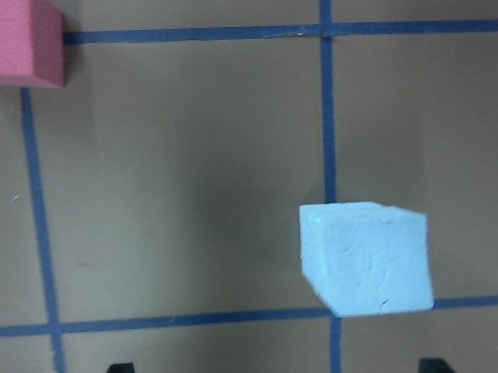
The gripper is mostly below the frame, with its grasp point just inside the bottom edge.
In this wrist-cam shot, is the block seen at (0, 26) right of the fingers?
A) Yes
B) No
B
Along the approach direction, how far must the gripper still advance to reach the block seen at (0, 26)?
A) 0.180 m
B) 0.367 m
C) 0.749 m
D) 1.527 m
A
